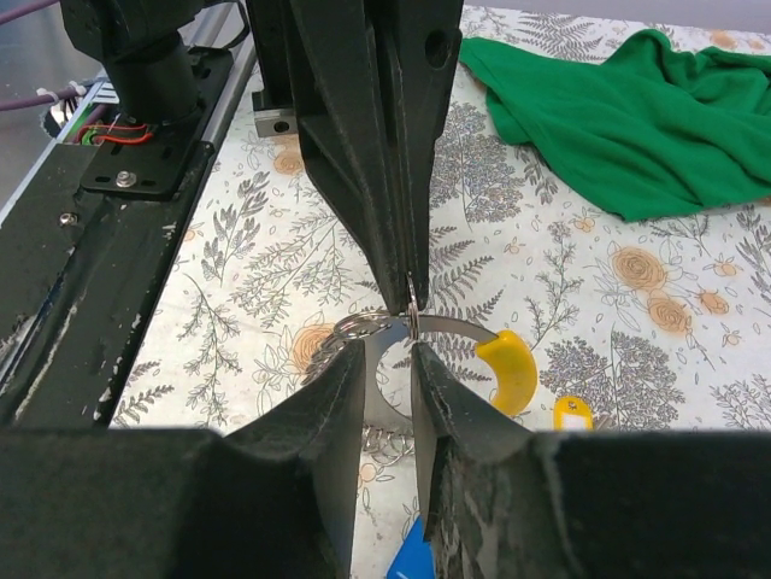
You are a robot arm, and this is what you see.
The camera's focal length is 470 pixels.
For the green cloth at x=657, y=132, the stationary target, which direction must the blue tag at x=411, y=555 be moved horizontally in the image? right
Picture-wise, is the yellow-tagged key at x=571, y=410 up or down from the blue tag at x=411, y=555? up
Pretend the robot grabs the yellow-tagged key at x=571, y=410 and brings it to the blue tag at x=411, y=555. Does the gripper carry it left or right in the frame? left
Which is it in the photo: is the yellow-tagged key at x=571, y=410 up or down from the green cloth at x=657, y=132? down
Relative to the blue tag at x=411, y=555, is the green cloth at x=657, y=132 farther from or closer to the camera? farther
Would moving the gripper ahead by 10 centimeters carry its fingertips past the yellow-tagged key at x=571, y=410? yes
